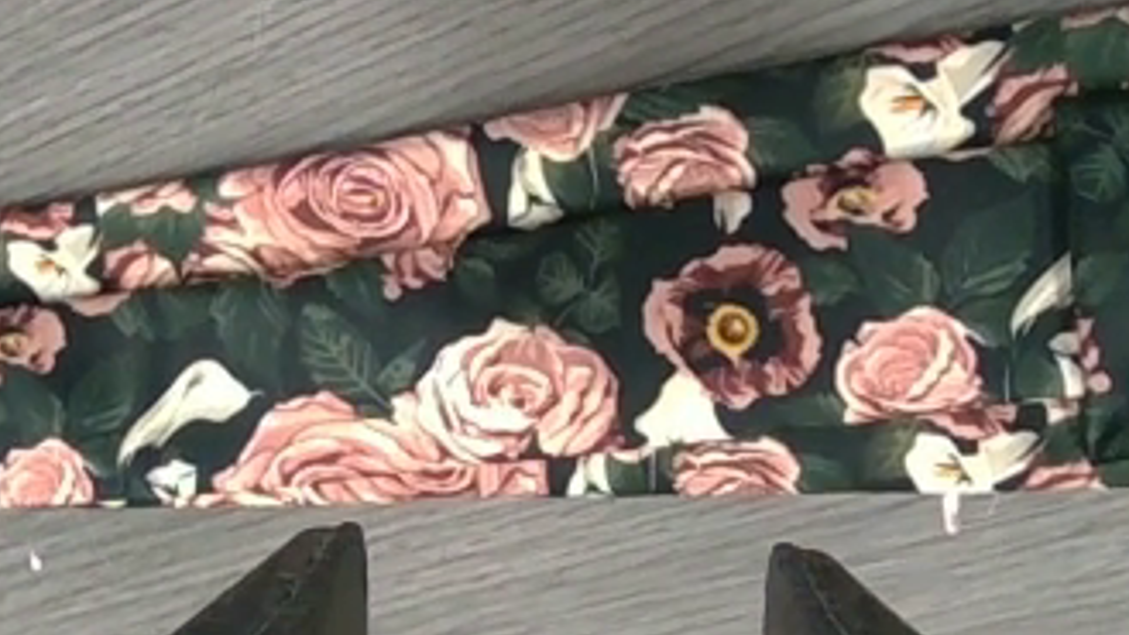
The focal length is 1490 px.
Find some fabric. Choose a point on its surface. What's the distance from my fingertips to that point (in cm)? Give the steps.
Where the fingertips would meet: at (554, 571), depth ≈ 14.9 cm
Fabric: at (965, 262), depth ≈ 19.4 cm
Ahead = object depth − fingertip depth = 19.4 − 14.9 = 4.5 cm
Right of the fingertips ≈ 5.3 cm
Down from the fingertips ≈ -3.5 cm
Total distance = √(ahead² + right² + down²) = √(4.5² + 5.3² + (-3.5)²) = 7.8 cm
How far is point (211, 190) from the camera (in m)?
0.219
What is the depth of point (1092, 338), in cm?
18.9
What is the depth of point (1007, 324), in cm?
19.5
